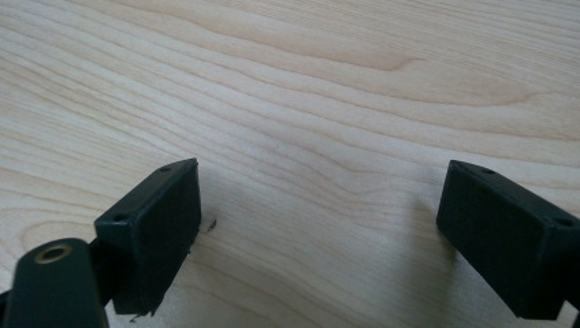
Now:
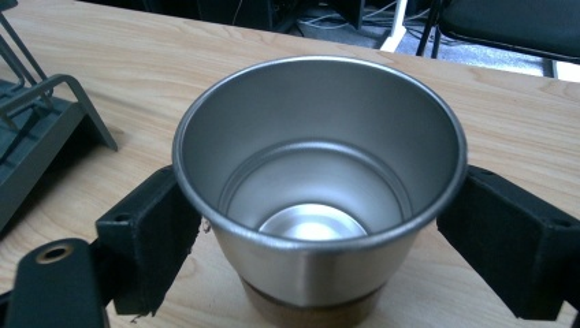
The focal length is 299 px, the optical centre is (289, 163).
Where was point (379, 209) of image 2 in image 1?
out of view
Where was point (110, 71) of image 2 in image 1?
out of view
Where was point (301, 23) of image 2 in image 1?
out of view
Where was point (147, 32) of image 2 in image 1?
out of view
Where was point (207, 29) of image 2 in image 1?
out of view
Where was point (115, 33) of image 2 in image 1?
out of view
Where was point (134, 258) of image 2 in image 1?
on the gripper
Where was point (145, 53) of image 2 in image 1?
out of view
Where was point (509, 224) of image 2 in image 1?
on the gripper
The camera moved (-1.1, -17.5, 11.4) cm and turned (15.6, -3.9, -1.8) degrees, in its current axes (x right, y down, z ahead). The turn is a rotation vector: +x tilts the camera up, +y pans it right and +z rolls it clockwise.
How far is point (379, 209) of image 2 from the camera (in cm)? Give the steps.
Same point in image 1: out of view, so can't triangulate
Estimated depth ≈ 12.4 cm
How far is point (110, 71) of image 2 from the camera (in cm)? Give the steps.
Same point in image 1: out of view, so can't triangulate
Estimated depth ≈ 28.0 cm
